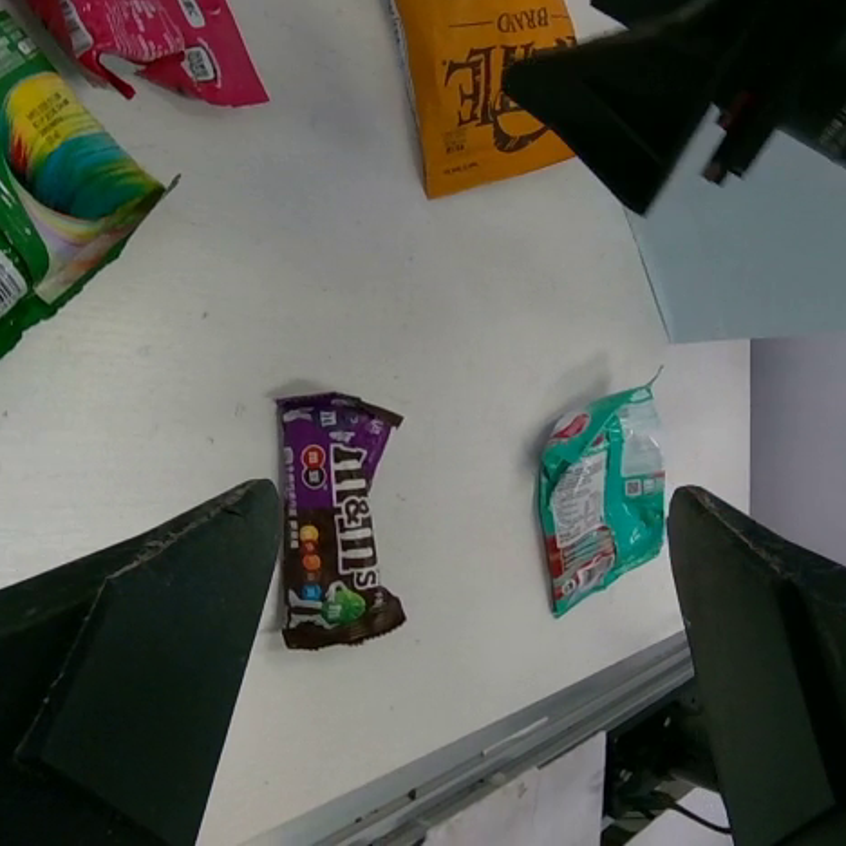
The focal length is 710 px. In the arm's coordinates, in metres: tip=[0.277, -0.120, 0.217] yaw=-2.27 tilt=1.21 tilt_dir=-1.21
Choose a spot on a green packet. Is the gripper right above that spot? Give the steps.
Green packet: pixel (13, 178)
Where the gripper would land: (78, 485)
Gap right in the picture ~ -0.041 m
Gap up in the picture ~ 0.096 m
Picture right, in the arm's axes = (cos(yaw), sin(yaw)) = (cos(-2.27), sin(-2.27)) = (-0.644, -0.765)
Picture up, in the arm's axes = (-sin(yaw), cos(yaw)) = (0.765, -0.644)
Move = gap right * picture right + gap up * picture up = -0.041 * (-0.644, -0.765) + 0.096 * (0.765, -0.644) = (0.100, -0.030) m
Goal = tip + move = (0.277, -0.120) + (0.100, -0.030) = (0.377, -0.150) m
Length of the move = sqrt(0.100**2 + (-0.030)**2) = 0.104 m
Lined up (within 0.02 m)? 0.104 >= 0.02, so no
